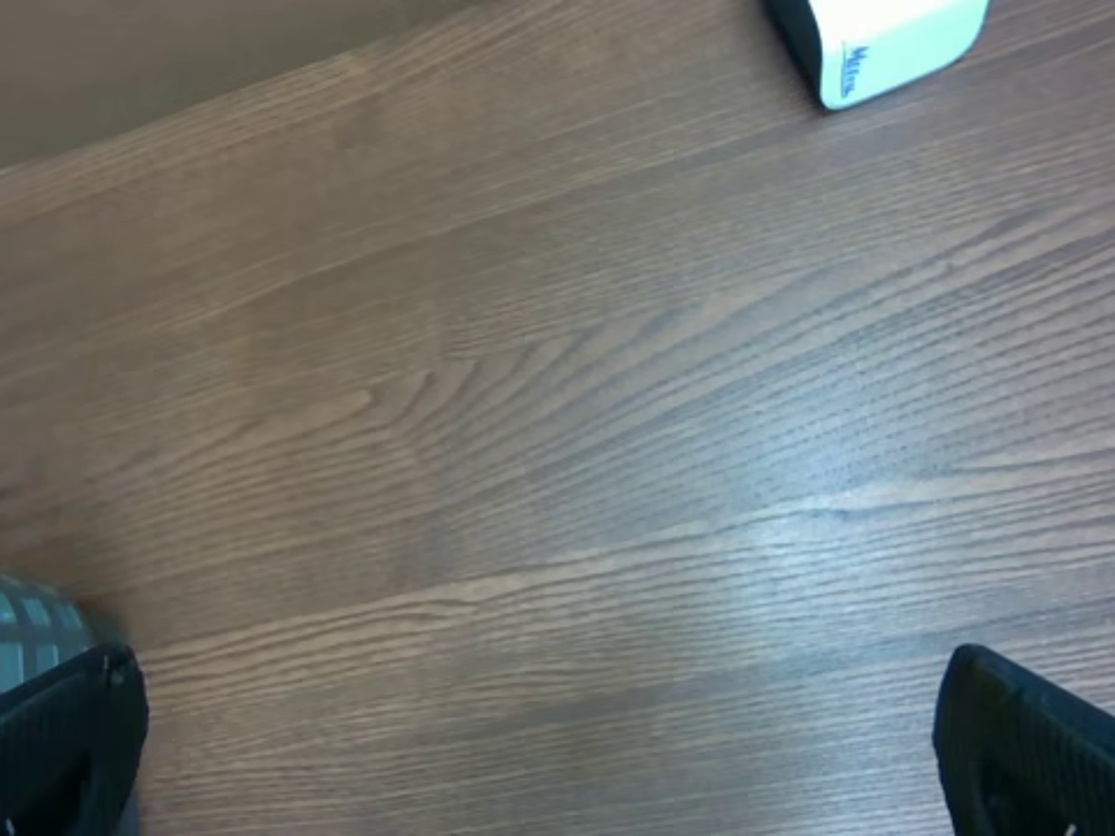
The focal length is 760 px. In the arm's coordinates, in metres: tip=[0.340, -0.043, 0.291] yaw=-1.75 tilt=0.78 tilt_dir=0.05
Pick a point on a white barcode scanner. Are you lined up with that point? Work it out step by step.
White barcode scanner: at (867, 45)
Where the gripper would land, going straight down: (653, 663)
Error right in the image ~ 0.125 m
Error up in the image ~ 0.308 m
Image right, in the arm's axes = (cos(yaw), sin(yaw)) = (cos(-1.75), sin(-1.75)) = (-0.178, -0.984)
Image up, in the arm's axes = (-sin(yaw), cos(yaw)) = (0.984, -0.178)
Move = error right * image right + error up * image up = 0.125 * (-0.178, -0.984) + 0.308 * (0.984, -0.178) = (0.281, -0.178) m
Goal = tip + move = (0.340, -0.043) + (0.281, -0.178) = (0.621, -0.221) m
Length of the move = sqrt(0.281**2 + (-0.178)**2) = 0.333 m
Lined up (within 0.02 m)? 0.333 >= 0.02, so no
